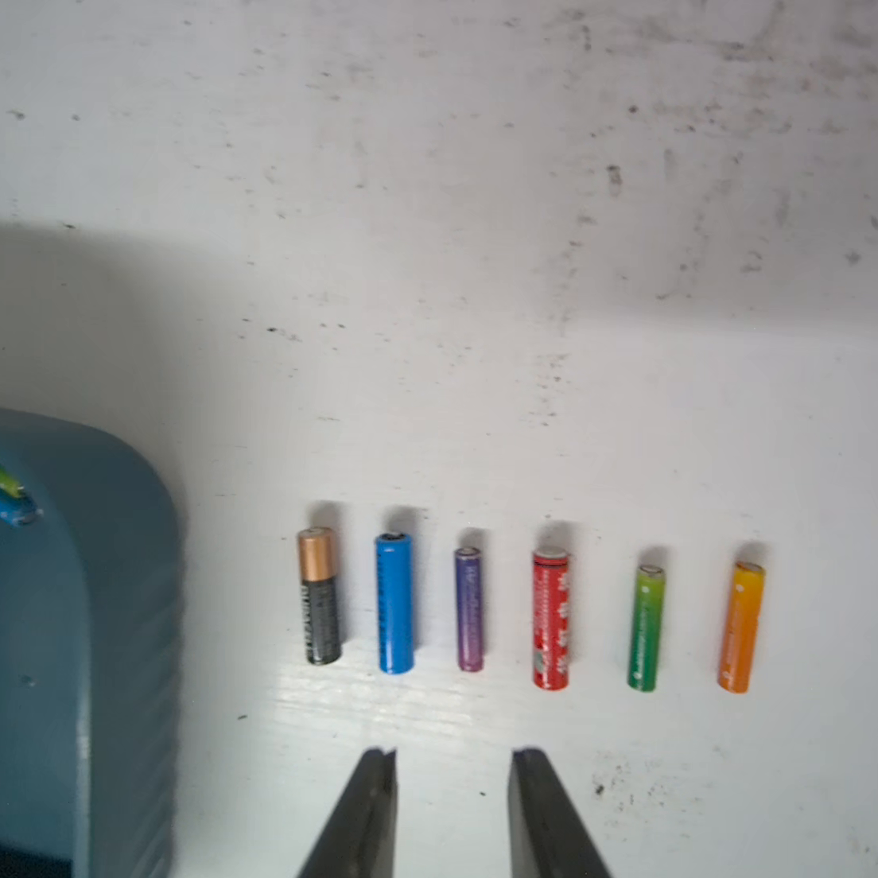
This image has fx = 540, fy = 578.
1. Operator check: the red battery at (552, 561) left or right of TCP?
right
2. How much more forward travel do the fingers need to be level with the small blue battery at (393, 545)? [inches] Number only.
3.9
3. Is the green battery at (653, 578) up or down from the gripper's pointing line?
down
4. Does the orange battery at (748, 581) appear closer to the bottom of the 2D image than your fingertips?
no
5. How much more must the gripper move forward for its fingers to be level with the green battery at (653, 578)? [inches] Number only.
3.6
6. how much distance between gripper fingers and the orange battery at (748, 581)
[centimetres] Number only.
13.9
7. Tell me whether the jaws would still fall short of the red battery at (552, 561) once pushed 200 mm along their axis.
no
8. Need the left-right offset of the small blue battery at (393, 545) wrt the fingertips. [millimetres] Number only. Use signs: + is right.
-17
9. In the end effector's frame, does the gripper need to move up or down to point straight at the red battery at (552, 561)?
down
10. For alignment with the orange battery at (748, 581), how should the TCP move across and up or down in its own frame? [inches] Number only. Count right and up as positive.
4.2, -1.0
